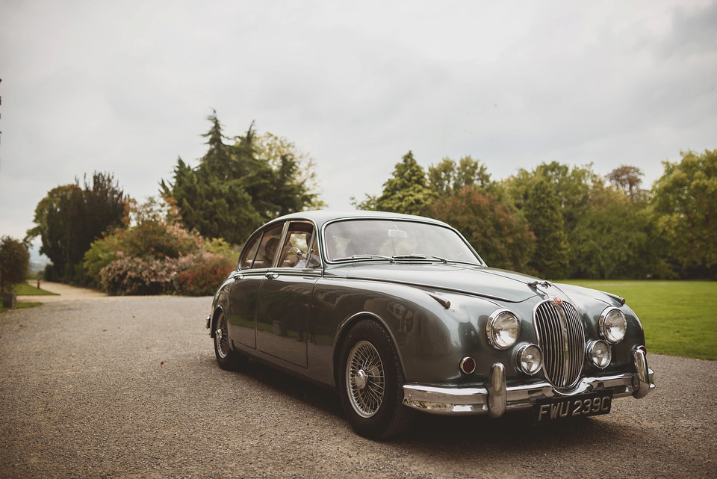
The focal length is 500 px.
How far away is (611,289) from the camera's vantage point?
81.9 ft

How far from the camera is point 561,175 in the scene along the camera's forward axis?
56.2 m

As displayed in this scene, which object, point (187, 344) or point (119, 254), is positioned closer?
point (187, 344)

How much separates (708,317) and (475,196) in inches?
704

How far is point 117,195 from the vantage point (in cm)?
2862

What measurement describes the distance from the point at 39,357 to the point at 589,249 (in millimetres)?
49675

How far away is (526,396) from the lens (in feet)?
9.76

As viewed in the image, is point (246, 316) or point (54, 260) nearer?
point (246, 316)

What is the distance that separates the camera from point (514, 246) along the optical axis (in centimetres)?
2908

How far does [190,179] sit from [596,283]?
2785cm

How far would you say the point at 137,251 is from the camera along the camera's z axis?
19.8 meters

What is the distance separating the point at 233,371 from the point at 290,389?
1.16 meters

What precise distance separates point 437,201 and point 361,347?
28.1 m

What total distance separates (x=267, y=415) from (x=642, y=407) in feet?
10.7

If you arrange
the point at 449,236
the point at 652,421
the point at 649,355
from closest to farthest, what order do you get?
the point at 652,421, the point at 449,236, the point at 649,355

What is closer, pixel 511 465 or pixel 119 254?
pixel 511 465

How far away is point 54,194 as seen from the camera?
49.2 m

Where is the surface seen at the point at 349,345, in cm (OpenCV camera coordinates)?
(-6, 77, 361)

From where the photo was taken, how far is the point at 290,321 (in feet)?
14.4

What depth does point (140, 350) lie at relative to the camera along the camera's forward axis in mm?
7215

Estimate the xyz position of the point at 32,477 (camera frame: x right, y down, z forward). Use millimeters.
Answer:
(-1859, 1355, 2844)

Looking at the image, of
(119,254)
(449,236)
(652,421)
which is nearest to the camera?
(652,421)

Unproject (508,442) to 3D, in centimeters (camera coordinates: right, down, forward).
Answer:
(104, 141, 345)
